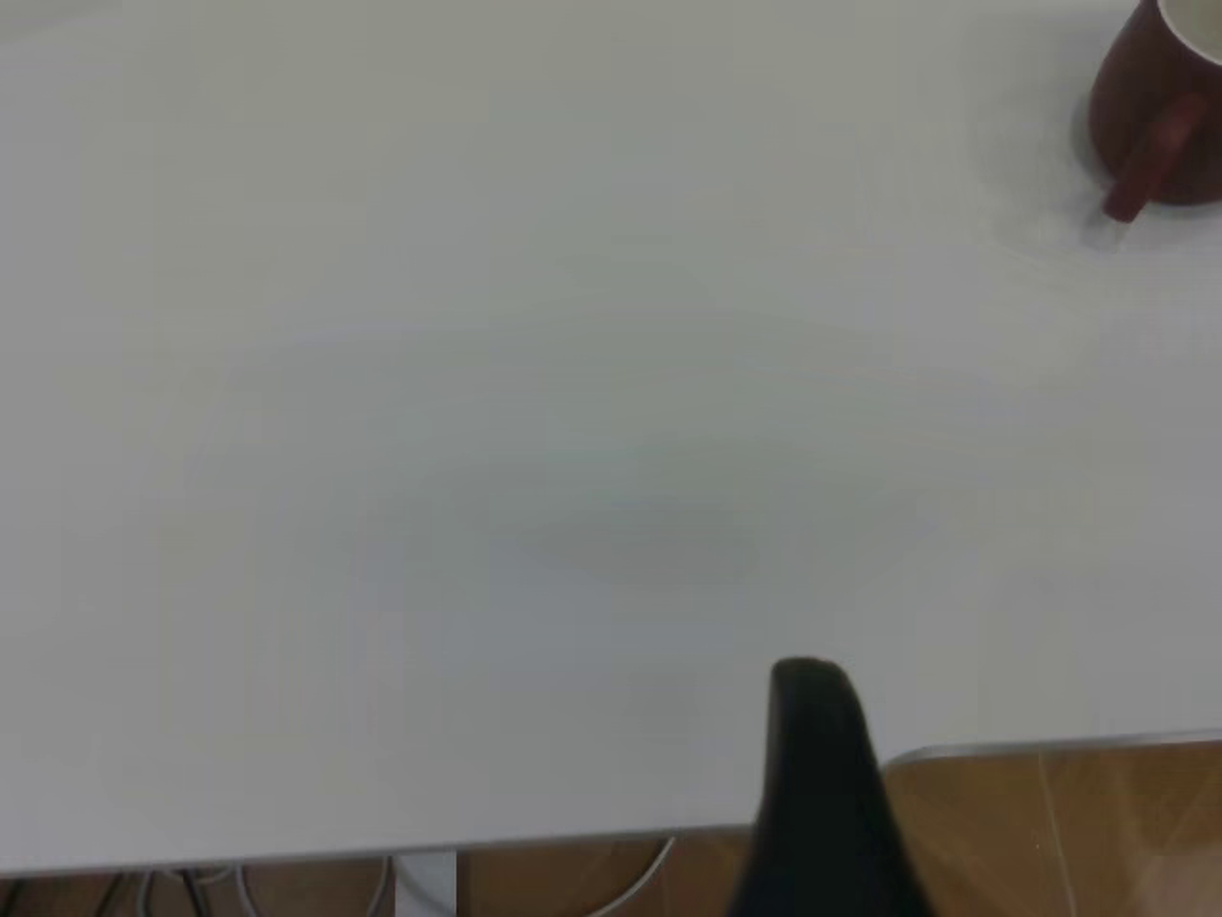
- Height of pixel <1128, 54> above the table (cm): 6
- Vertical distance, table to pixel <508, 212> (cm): 0
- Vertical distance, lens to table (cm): 46
